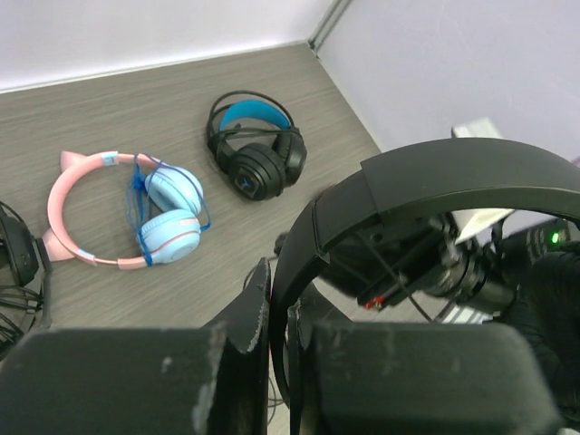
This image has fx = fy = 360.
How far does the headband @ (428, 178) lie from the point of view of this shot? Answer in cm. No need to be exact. Estimated at 8 centimetres.
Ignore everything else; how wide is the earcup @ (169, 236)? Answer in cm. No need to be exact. I'd say 8 centimetres.
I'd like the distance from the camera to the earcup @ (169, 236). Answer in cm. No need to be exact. About 48 centimetres from the camera.
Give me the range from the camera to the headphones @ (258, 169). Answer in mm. Around 570 millimetres.
